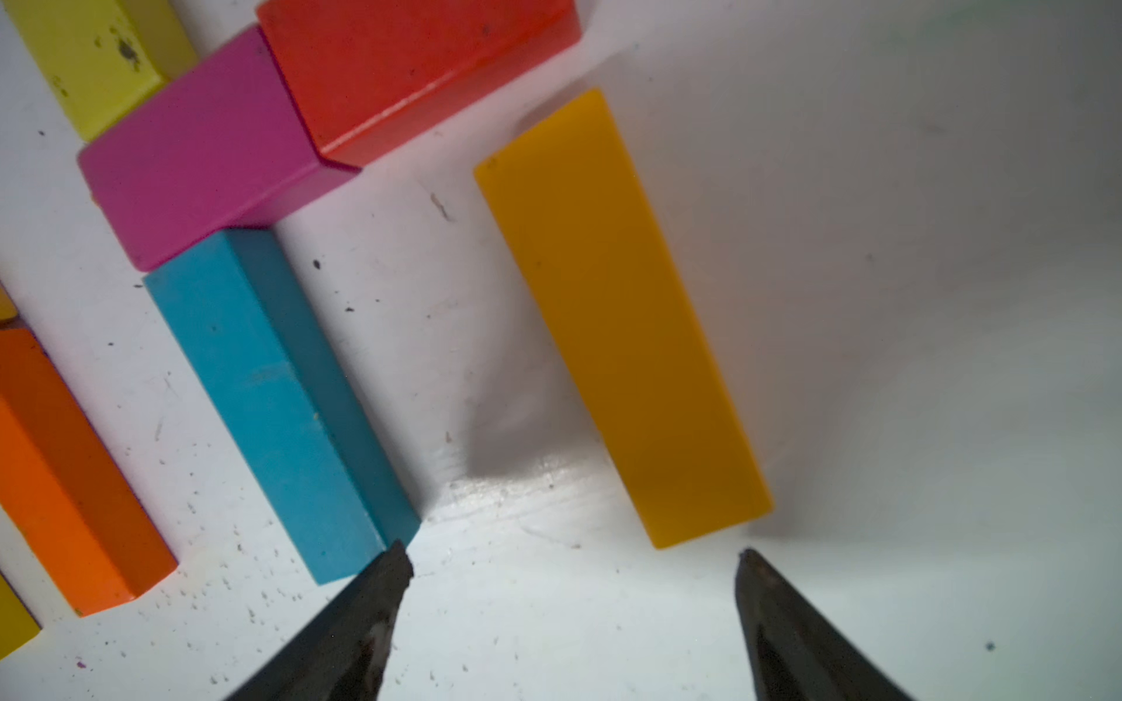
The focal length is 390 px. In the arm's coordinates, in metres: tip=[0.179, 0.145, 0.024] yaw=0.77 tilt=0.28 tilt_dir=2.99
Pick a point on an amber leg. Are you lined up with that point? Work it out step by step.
Amber leg: pixel (619, 315)
Spot straight below the gripper: (570, 527)
Offset right in the picture ~ 0.011 m
Offset up in the picture ~ 0.059 m
Picture right, in the arm's axes = (cos(yaw), sin(yaw)) = (cos(0.77), sin(0.77)) = (0.718, 0.696)
Picture up, in the arm's axes = (-sin(yaw), cos(yaw)) = (-0.696, 0.718)
Move = offset right * picture right + offset up * picture up = 0.011 * (0.718, 0.696) + 0.059 * (-0.696, 0.718) = (-0.033, 0.050) m
New position = tip + move = (0.179, 0.145) + (-0.033, 0.050) = (0.146, 0.195) m
Distance to move = sqrt((-0.033)**2 + 0.050**2) = 0.060 m
Lined up (within 0.02 m)? 0.060 >= 0.02, so no
